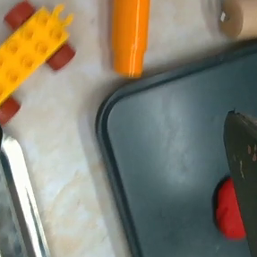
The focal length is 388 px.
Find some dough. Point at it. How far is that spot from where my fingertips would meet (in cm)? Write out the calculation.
Where the fingertips would meet: pixel (118, 123), depth ≈ 14.9 cm
Dough: pixel (224, 210), depth ≈ 39.1 cm
Forward = object depth − fingertip depth = 39.1 − 14.9 = 24.2 cm
Right of the fingertips ≈ 10.7 cm
Down from the fingertips ≈ 12.0 cm
Straight-line distance = √(forward² + right² + down²) = √(24.2² + 10.7² + 12.0²) = 29.1 cm
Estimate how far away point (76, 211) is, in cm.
35.3
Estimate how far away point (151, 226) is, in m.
0.38
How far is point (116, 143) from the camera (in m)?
0.36
